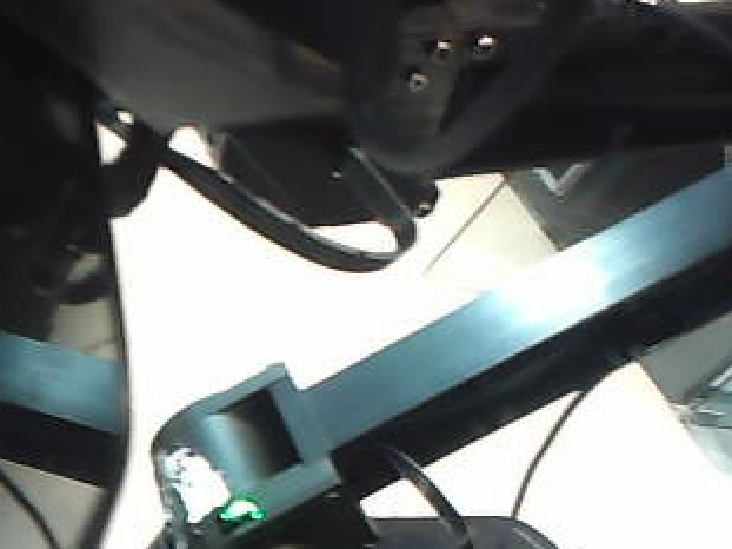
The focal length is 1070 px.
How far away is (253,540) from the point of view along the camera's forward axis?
1.251ft

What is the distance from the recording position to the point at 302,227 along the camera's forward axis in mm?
254

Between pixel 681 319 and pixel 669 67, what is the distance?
0.125 m

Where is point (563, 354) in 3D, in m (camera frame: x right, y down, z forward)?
(0.073, 0.030, 0.406)

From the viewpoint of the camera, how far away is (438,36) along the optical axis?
10.60 inches

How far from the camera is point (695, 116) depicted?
326 mm

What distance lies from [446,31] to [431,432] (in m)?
0.184

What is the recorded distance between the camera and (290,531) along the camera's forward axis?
0.387 m

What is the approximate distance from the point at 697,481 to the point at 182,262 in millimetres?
430

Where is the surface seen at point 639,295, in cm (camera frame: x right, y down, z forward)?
(9.6, 0.8, 38.9)

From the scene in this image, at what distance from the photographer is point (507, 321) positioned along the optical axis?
15.89 inches

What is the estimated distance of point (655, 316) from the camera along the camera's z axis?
405 mm

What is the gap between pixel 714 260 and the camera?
15.21 inches

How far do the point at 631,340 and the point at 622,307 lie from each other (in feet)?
0.073

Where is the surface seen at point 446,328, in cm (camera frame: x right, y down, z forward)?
(3.0, 2.1, 41.2)

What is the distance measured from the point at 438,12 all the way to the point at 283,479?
189 millimetres

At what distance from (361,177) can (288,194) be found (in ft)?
0.059

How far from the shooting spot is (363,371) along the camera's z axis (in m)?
0.412
